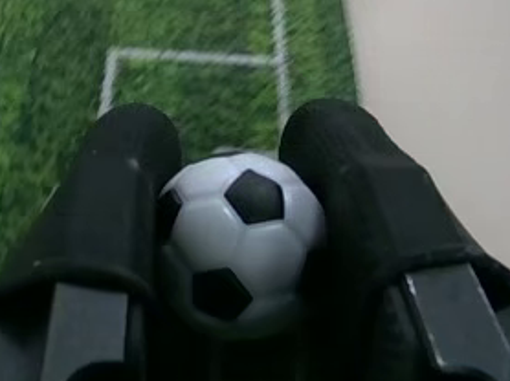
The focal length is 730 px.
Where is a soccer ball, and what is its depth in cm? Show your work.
Position in the image: (237, 233)
Edge pixels: (241, 154), (241, 337)
Size in pixels = 337 - 154 = 183 px
True size ~ 2.0 cm
Distance = focal length * true size / size in pixels = 730 * 2.0 / 183 = 8.0 cm
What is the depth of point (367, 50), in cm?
14.0
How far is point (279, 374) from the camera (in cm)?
8.5
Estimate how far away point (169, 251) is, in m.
0.08
